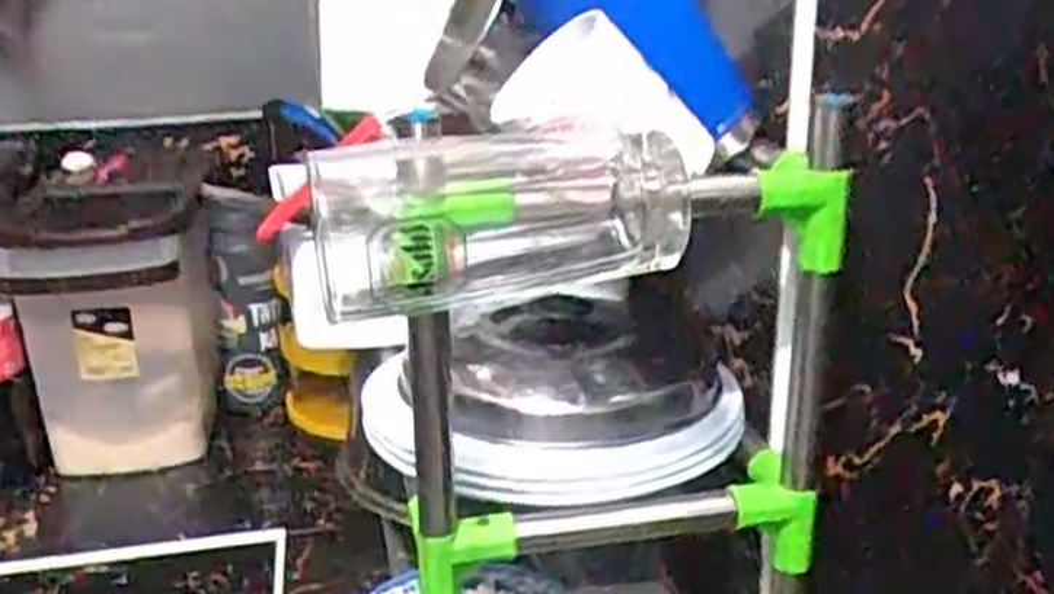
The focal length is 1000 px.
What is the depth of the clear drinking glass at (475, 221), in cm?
46.8
